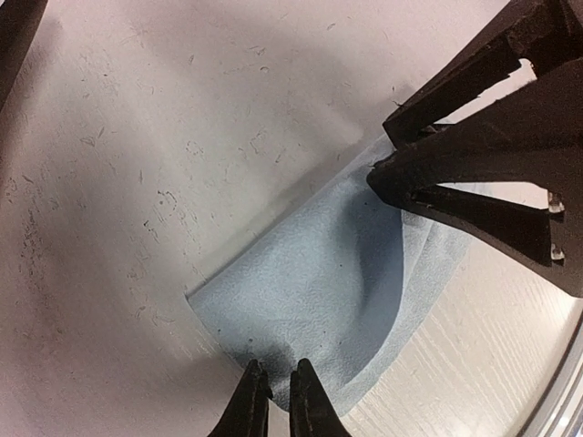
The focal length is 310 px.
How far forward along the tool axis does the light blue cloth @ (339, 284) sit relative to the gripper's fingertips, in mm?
25
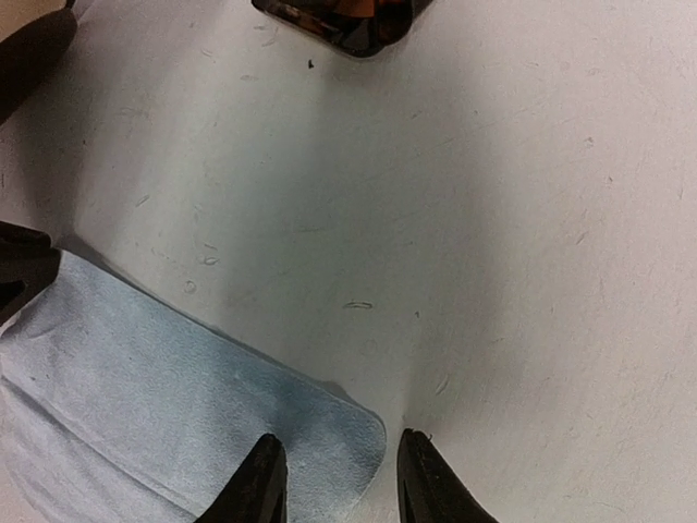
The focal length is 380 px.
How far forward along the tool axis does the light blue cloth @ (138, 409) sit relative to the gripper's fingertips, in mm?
10
